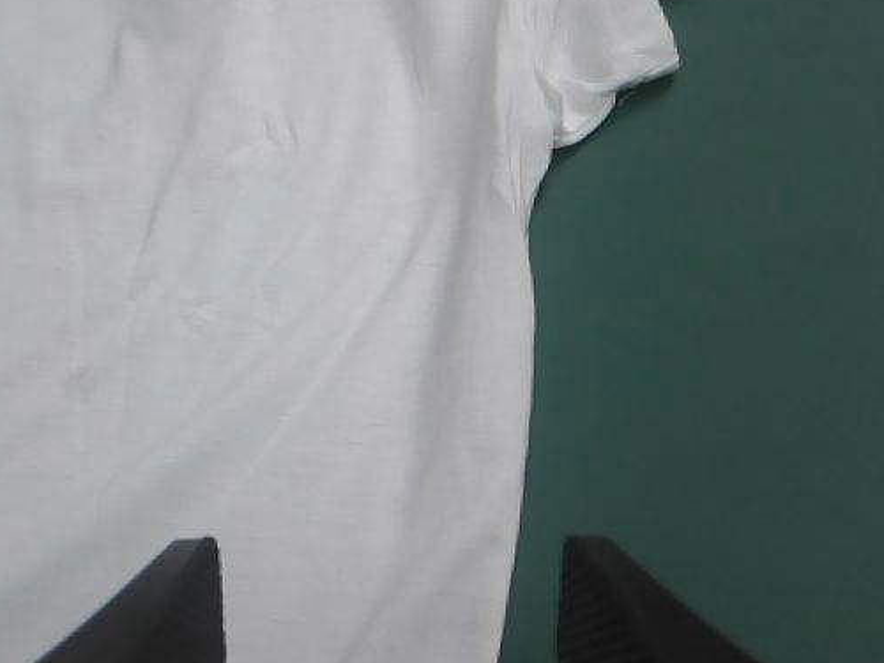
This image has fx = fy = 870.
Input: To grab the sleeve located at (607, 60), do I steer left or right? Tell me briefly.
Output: From what I can see, right.
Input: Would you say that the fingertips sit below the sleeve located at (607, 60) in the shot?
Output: Yes.
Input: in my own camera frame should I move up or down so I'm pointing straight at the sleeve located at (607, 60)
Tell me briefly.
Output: Camera frame says up.
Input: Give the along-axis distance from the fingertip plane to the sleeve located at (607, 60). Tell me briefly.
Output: Close to 240 mm.
